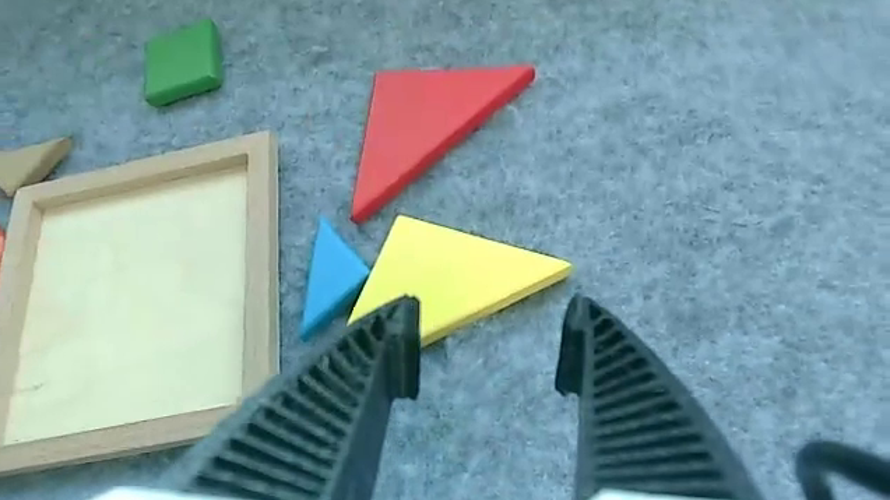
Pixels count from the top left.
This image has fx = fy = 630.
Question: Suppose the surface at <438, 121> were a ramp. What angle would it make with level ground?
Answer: about 2 degrees

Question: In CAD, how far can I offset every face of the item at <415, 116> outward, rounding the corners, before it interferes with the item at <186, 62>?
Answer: about 0.075m

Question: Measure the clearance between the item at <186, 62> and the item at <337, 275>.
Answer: about 0.096m

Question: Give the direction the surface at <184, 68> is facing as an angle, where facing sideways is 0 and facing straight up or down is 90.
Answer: about 89 degrees

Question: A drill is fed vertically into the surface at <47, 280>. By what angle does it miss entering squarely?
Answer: about 1 degree

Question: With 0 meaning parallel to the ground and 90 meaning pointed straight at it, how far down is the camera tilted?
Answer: about 65 degrees

